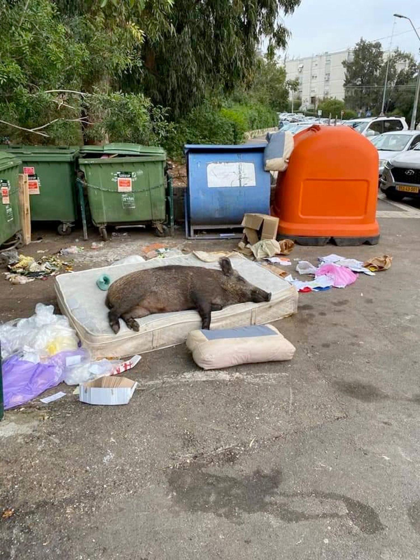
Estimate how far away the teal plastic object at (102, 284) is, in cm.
450.0
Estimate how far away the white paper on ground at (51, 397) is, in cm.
320.3
